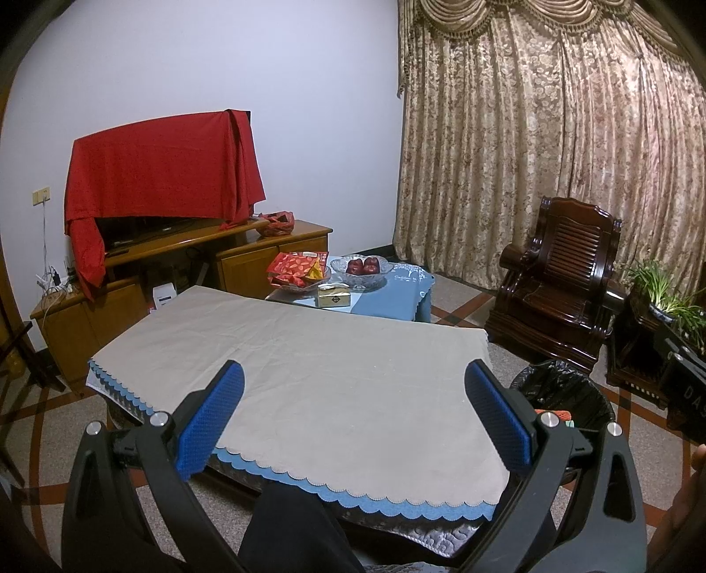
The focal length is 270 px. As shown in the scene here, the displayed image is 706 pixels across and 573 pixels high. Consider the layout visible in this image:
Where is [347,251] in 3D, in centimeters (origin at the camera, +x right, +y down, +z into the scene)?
(-7.7, -38.5, 267.5)

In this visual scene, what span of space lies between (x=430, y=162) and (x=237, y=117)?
192.8 centimetres

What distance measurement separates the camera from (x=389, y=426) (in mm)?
528

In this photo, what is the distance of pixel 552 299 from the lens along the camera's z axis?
1424mm

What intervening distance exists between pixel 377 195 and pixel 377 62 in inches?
58.27

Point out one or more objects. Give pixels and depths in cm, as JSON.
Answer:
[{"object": "small blue-draped side table", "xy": [392, 295], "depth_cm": 111.0}, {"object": "low tabletop", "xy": [308, 361], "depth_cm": 72.5}, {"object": "red cloth", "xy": [163, 169], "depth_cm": 109.6}]

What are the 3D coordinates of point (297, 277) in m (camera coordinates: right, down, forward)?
(-0.224, -0.049, 1.048)

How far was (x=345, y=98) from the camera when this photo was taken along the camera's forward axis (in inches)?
78.45

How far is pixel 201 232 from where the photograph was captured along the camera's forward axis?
4.228ft

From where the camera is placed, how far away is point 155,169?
106.3 cm

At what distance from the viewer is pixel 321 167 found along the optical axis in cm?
213.8

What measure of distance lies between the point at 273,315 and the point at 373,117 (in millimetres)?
2271

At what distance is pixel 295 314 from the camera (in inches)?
37.54

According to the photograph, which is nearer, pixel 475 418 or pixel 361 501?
pixel 361 501

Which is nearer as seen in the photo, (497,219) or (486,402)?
(486,402)

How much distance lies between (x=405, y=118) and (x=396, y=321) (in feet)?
8.397

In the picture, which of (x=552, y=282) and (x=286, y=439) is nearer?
(x=286, y=439)

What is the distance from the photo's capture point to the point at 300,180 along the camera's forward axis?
2.050m
